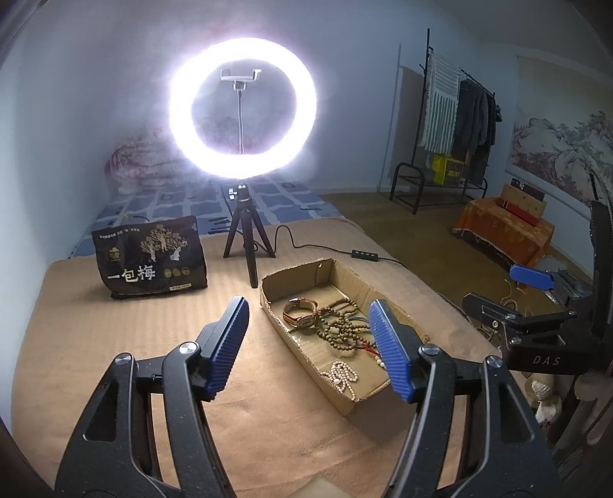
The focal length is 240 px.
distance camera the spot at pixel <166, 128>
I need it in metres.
Around 0.889m
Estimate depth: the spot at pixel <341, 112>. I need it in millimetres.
Around 1750mm
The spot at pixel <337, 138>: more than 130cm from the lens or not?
Yes
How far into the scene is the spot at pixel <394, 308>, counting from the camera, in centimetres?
Around 37.3cm
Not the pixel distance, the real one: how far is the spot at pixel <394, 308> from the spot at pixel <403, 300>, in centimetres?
Around 11.2cm
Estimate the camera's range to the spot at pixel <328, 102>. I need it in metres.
Around 1.658m
